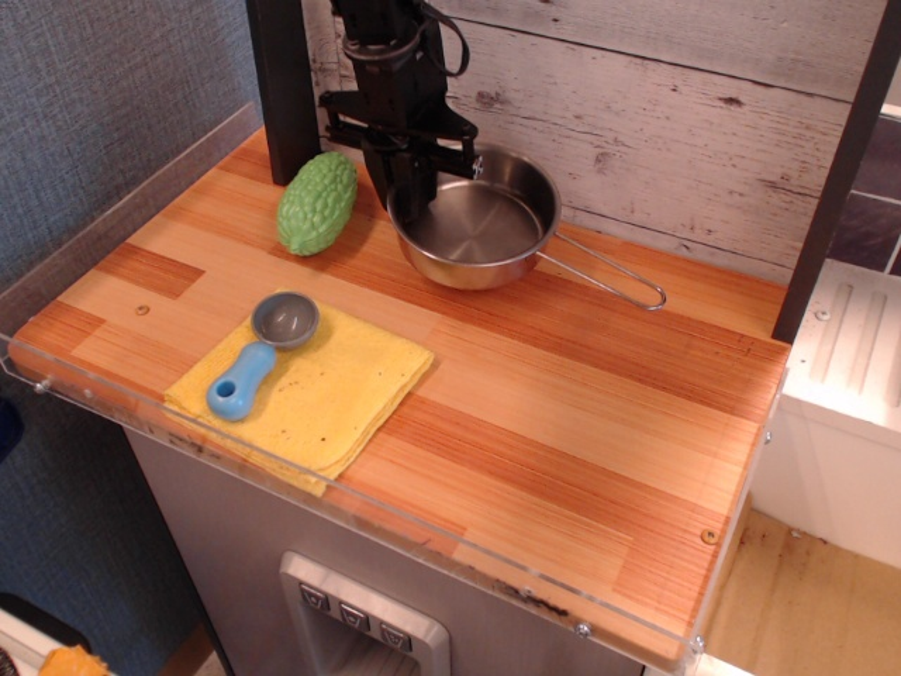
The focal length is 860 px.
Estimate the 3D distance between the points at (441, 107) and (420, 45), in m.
0.036
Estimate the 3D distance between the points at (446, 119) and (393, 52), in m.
0.050
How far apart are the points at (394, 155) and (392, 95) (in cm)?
4.8
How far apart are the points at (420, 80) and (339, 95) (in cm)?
5.8
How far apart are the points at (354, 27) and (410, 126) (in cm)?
6.0
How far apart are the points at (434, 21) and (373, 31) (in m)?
0.042
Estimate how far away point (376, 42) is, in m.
0.431
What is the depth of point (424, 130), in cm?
45.8
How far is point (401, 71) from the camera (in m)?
0.441
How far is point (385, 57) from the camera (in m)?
0.427
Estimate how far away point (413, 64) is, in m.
0.448
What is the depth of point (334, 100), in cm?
48.9
